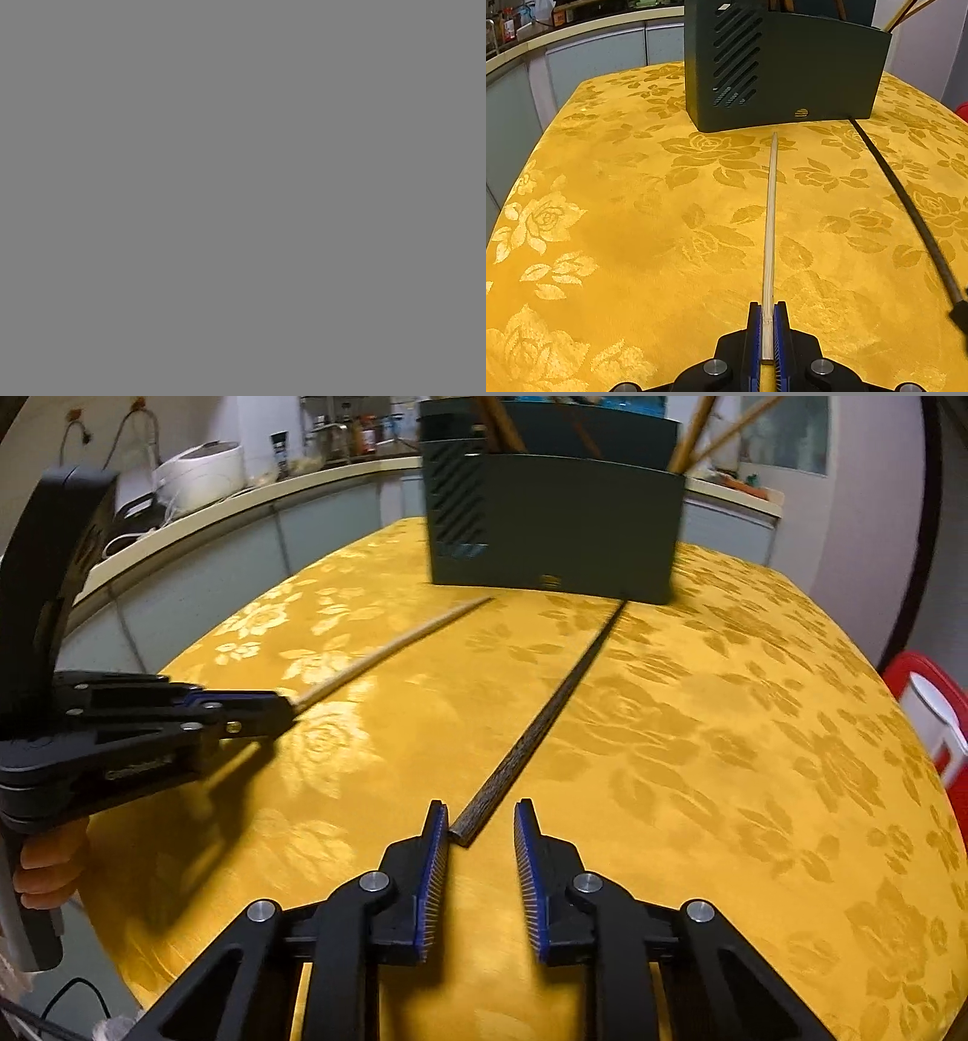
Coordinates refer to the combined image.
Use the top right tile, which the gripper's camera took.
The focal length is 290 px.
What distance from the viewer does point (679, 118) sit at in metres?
0.29

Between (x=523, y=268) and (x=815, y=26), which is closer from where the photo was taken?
(x=523, y=268)

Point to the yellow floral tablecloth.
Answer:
(602,237)

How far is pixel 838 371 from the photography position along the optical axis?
0.217 ft

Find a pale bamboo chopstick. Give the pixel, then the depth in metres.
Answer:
(771, 213), 0.179 metres

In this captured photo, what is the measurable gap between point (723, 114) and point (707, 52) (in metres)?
0.06

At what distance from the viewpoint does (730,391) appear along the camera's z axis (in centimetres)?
6.6

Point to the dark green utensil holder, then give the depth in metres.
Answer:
[787,60], 0.239 metres

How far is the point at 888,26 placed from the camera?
233 mm

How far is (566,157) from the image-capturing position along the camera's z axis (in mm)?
245

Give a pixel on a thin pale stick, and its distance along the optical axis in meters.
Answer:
(770, 259), 0.150 meters

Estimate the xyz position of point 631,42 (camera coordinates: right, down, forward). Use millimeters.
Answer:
(-334, -531, 840)

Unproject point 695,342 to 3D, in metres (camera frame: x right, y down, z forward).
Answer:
(-0.015, 0.064, 0.115)

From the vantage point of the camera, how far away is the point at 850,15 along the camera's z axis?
0.26 meters

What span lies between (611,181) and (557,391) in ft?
0.50

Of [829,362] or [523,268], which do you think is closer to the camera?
[829,362]

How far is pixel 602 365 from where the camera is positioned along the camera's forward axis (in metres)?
0.10

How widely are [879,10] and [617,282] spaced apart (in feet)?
3.58

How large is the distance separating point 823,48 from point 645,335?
27.0cm

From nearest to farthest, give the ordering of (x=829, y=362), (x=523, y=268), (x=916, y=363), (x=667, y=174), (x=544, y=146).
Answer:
(x=829, y=362) < (x=916, y=363) < (x=523, y=268) < (x=667, y=174) < (x=544, y=146)

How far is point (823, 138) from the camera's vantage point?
260 millimetres
